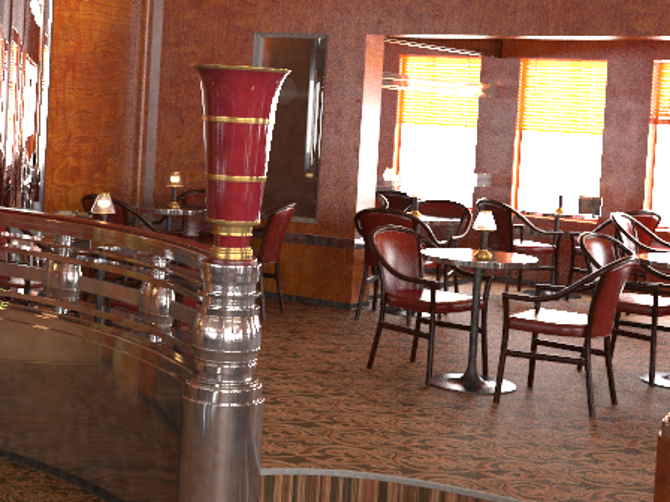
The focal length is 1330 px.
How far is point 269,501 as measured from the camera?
548cm

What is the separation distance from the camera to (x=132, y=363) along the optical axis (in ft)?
19.7

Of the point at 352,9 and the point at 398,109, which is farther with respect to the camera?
the point at 398,109

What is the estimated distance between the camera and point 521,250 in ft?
36.3

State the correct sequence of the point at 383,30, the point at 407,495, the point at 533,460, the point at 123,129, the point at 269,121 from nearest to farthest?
the point at 269,121, the point at 407,495, the point at 533,460, the point at 383,30, the point at 123,129

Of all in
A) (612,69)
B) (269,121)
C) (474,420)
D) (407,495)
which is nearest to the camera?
(269,121)

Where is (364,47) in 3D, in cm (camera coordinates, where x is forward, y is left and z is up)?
(975, -22, 151)

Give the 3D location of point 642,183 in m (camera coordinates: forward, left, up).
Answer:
(11.48, -2.61, 0.59)

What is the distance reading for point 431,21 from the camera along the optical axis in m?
9.44

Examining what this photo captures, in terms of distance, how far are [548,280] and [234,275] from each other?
7.26 meters

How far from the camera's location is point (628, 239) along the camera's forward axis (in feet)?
34.3

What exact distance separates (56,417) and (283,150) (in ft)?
13.6

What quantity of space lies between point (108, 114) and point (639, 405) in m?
4.78

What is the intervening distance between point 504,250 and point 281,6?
278cm

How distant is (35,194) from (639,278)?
5345 mm

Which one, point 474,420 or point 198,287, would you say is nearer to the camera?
point 198,287

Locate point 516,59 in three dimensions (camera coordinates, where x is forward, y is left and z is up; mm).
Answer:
(12069, -1645, 1746)

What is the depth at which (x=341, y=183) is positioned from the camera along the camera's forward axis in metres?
9.92

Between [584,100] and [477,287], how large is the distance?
4.87 m

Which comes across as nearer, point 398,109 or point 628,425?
point 628,425

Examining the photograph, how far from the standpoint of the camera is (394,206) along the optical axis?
420 inches

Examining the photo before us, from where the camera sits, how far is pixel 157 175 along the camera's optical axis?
10.7 m

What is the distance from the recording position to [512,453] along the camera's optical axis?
19.8ft
